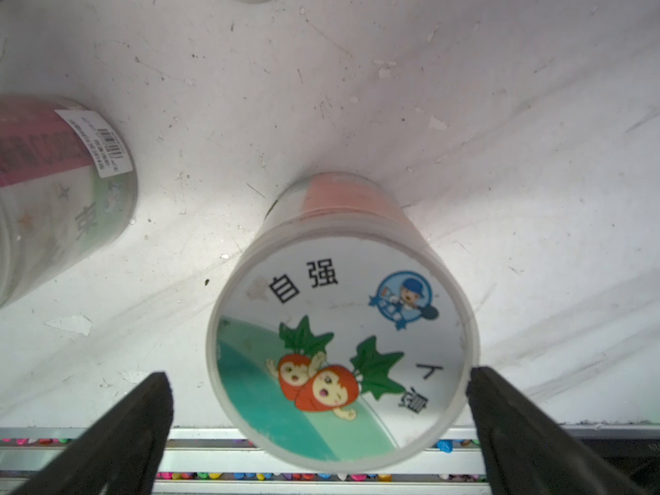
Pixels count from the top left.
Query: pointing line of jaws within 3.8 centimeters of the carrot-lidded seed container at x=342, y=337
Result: yes
